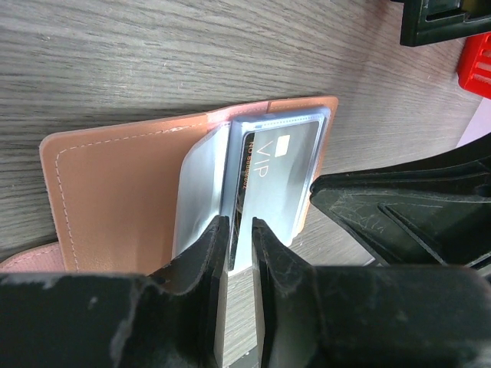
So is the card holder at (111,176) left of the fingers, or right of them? left
